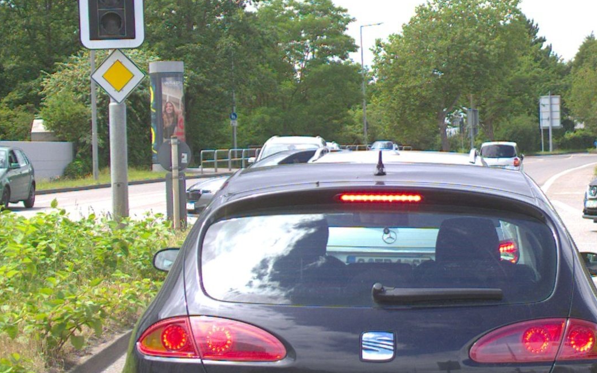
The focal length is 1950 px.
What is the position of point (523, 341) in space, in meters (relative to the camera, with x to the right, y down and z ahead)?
(0.69, 0.47, 5.94)

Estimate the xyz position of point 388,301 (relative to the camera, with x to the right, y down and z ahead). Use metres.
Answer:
(0.30, 0.38, 6.51)

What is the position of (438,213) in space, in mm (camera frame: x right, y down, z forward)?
(439, 84, 6127)

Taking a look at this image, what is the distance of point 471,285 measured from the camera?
21.1ft

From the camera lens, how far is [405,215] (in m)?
6.26

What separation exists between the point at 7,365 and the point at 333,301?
4.90 meters

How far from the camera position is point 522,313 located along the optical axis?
5.98 metres

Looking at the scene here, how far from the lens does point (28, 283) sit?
1505cm

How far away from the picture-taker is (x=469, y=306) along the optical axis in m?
6.38

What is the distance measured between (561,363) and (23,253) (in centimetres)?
1025

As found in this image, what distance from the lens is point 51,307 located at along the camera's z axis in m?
12.5

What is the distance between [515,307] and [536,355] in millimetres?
514

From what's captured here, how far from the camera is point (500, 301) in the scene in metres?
6.49

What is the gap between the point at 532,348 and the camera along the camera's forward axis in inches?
234

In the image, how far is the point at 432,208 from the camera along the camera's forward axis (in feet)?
20.5
